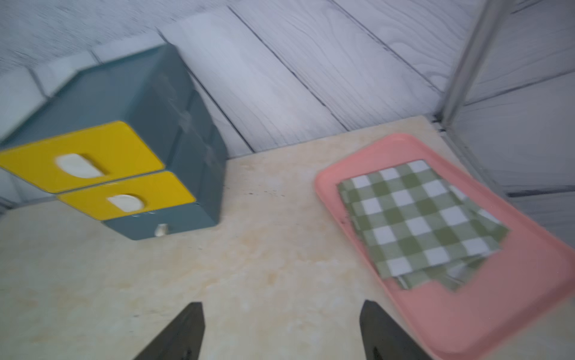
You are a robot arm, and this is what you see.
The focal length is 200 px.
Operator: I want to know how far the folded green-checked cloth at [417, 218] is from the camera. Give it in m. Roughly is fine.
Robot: Around 0.30 m.
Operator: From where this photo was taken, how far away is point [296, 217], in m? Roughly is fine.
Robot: Around 0.36 m.
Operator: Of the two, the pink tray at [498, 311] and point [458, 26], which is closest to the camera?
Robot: The pink tray at [498, 311].
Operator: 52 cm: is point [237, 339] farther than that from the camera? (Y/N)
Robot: N.
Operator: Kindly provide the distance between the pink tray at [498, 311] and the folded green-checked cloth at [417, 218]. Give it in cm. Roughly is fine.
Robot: Around 12 cm.
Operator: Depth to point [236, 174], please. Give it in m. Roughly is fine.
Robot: Around 0.45 m.
